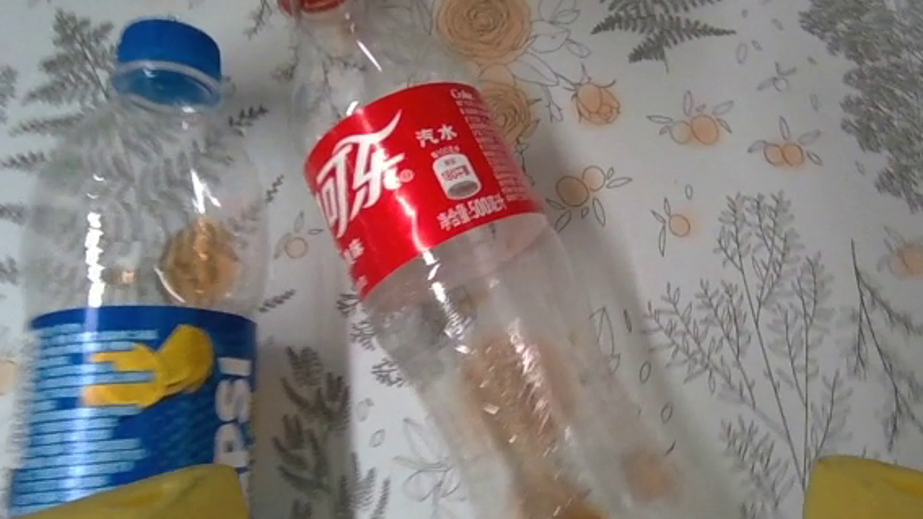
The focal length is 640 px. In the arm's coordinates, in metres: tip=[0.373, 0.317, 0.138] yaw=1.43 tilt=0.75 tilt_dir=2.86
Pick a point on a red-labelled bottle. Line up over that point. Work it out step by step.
Red-labelled bottle: at (468, 287)
Going straight down, the gripper lands at: (474, 467)
Error right in the image ~ -0.005 m
Error up in the image ~ 0.049 m
Image right, in the arm's axes = (cos(yaw), sin(yaw)) = (cos(1.43), sin(1.43)) = (0.140, 0.990)
Image up, in the arm's axes = (-sin(yaw), cos(yaw)) = (-0.990, 0.140)
Move = error right * image right + error up * image up = -0.005 * (0.140, 0.990) + 0.049 * (-0.990, 0.140) = (-0.049, 0.002) m
Target = tip + move = (0.373, 0.317) + (-0.049, 0.002) = (0.324, 0.319) m
Length of the move = sqrt((-0.049)**2 + 0.002**2) = 0.049 m
Lined up to begin with (within 0.02 m)? 0.049 >= 0.02, so no
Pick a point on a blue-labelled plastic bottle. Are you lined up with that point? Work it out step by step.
Blue-labelled plastic bottle: at (145, 257)
Going straight down, the gripper lands at: (474, 467)
Error right in the image ~ -0.091 m
Error up in the image ~ 0.056 m
Image right, in the arm's axes = (cos(yaw), sin(yaw)) = (cos(1.43), sin(1.43)) = (0.140, 0.990)
Image up, in the arm's axes = (-sin(yaw), cos(yaw)) = (-0.990, 0.140)
Move = error right * image right + error up * image up = -0.091 * (0.140, 0.990) + 0.056 * (-0.990, 0.140) = (-0.068, -0.082) m
Target = tip + move = (0.373, 0.317) + (-0.068, -0.082) = (0.305, 0.235) m
Length of the move = sqrt((-0.068)**2 + (-0.082)**2) = 0.107 m
Lined up (within 0.02 m)? 0.107 >= 0.02, so no
